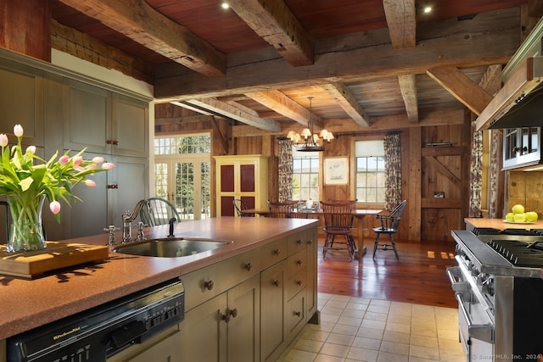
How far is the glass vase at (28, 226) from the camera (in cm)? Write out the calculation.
Edge pixels: (16, 198), (16, 252)
Actual size ≈ 19.6 cm
Size in the image = 252 − 198 = 54 px
Focal length ≈ 360 px
Depth = focal length × actual size ÷ size in the image = 360 × 19.6 ÷ 54 = 130.7 cm
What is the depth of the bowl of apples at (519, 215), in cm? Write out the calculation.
Edge pixels: (505, 216), (538, 217)
Actual size ≈ 25.9 cm
Size in the image = √((538 − 505)² + (217 − 216)²) = 33 px
Depth = focal length × actual size ÷ size in the image = 360 × 25.9 ÷ 33 = 282.5 cm
